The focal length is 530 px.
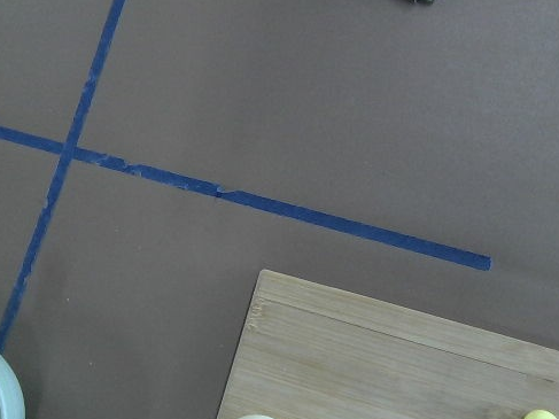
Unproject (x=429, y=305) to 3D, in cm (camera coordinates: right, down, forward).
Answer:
(10.2, 6.5, 35.6)

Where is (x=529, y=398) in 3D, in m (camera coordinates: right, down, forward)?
(0.154, 0.117, 0.321)

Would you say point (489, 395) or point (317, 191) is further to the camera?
point (317, 191)

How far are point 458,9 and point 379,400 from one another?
28.2 centimetres

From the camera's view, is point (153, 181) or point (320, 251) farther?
point (153, 181)

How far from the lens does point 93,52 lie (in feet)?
1.411

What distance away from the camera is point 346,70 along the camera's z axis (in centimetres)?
39.7

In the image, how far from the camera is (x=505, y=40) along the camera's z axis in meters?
0.384

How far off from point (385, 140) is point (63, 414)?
0.304 meters

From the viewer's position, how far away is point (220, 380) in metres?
0.366

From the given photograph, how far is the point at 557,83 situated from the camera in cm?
37.3

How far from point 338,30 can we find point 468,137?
0.125 m

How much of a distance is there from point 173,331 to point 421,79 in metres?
0.254

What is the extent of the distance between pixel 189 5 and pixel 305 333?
270 mm

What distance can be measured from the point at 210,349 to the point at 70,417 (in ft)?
0.372

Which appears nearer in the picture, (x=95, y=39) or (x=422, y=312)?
(x=422, y=312)

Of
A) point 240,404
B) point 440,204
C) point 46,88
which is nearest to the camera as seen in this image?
point 240,404

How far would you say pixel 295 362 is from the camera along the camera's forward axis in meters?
0.346

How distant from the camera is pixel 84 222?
1.324 feet

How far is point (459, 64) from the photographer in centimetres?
38.5

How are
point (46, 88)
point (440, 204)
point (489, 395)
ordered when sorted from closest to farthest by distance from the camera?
point (489, 395) → point (440, 204) → point (46, 88)

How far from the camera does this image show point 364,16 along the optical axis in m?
0.403

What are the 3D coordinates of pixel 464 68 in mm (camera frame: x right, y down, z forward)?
(132, -101, 384)
